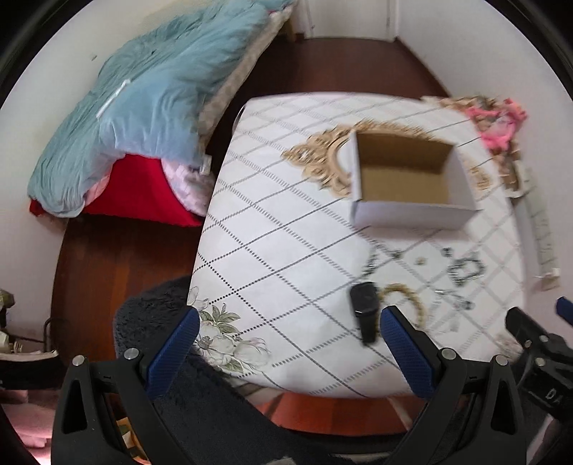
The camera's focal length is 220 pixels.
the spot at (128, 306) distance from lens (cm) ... 25.0
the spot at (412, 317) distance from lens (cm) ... 24.2
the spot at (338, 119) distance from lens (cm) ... 37.9
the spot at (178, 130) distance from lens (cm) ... 36.2
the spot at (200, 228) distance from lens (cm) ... 87.4
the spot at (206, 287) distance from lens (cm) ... 30.3
